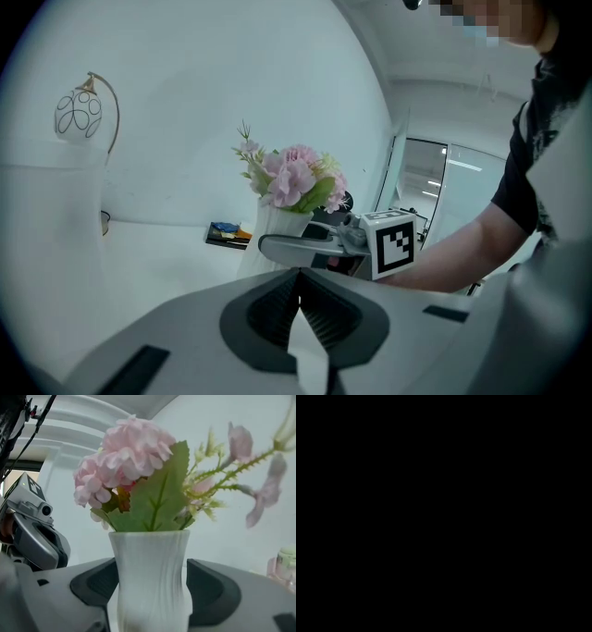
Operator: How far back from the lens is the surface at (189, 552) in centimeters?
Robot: Close to 46.5 cm.
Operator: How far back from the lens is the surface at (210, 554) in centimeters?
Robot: Close to 37.4 cm.
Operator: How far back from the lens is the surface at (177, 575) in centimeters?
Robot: Close to 6.3 cm.
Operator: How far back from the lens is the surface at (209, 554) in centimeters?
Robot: Close to 37.6 cm.
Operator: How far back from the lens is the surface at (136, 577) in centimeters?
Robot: Close to 6.0 cm.
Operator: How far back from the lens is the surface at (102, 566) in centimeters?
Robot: Close to 6.1 cm.
